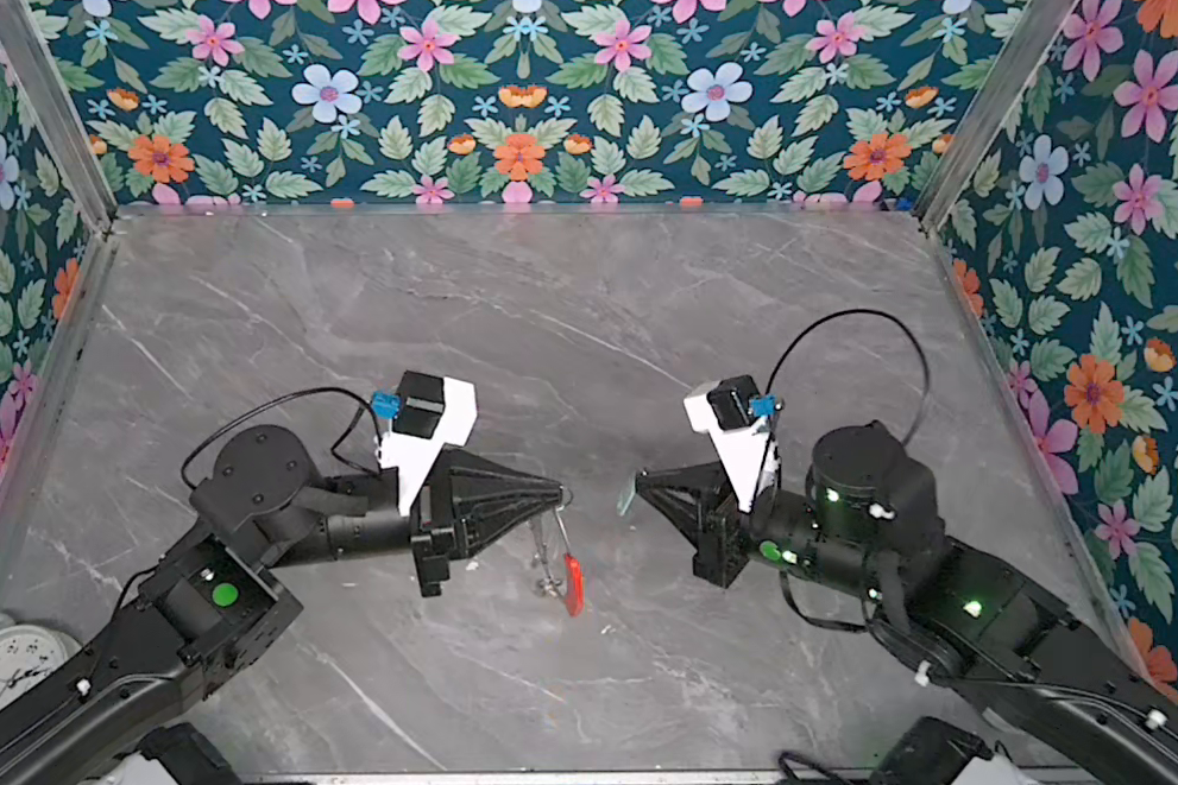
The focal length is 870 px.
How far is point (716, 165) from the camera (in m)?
1.219
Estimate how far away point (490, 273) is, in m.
1.164
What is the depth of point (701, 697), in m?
0.830
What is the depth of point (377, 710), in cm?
82.2
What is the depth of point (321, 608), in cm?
88.2
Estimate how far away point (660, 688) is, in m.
0.839
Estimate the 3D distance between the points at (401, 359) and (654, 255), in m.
0.378
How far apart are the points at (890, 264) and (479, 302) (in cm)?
56.2
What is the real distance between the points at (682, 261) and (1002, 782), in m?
0.682
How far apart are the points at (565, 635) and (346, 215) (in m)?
0.650
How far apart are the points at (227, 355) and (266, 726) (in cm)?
43.4
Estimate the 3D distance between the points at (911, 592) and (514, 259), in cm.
70.1
